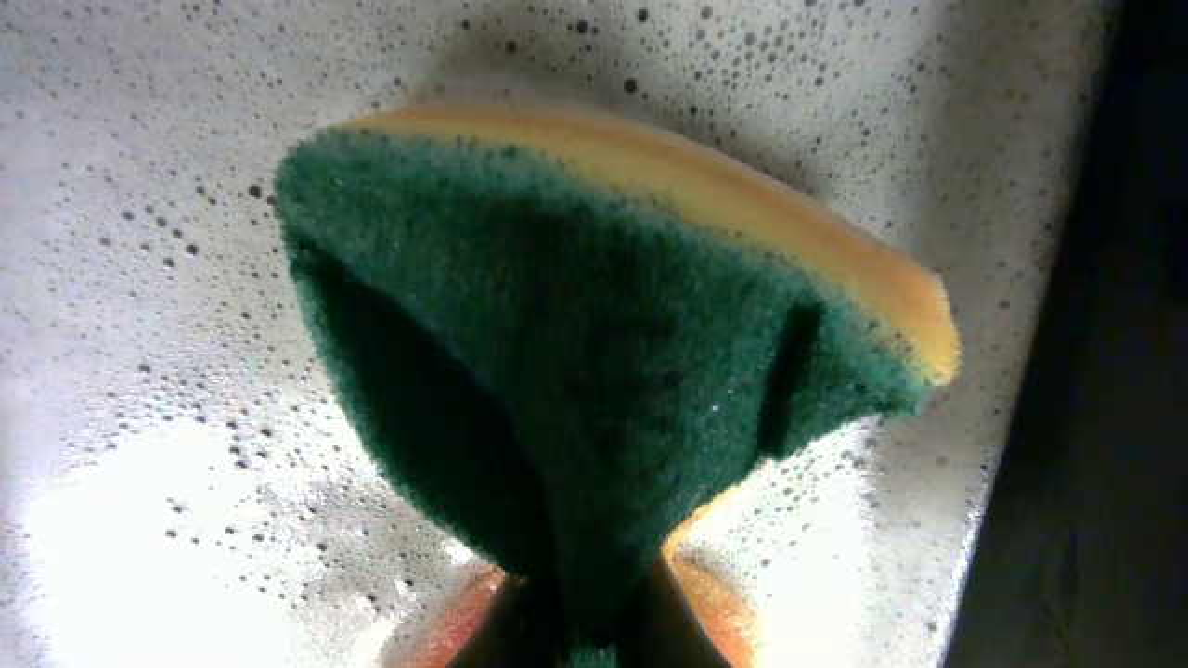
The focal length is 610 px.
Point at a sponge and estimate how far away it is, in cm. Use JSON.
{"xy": [604, 318], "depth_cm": 6.6}
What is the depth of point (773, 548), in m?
0.099
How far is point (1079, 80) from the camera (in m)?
0.074
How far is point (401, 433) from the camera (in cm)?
8.1
